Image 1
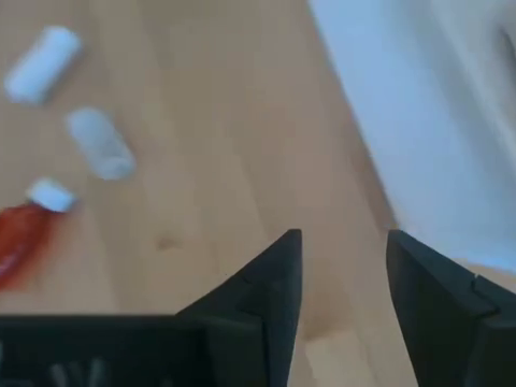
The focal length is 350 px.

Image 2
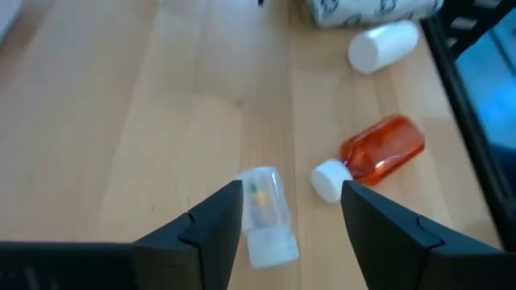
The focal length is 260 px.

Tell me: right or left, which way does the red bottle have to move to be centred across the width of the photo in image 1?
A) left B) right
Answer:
B)
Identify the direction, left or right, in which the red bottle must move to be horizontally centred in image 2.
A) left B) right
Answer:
A)
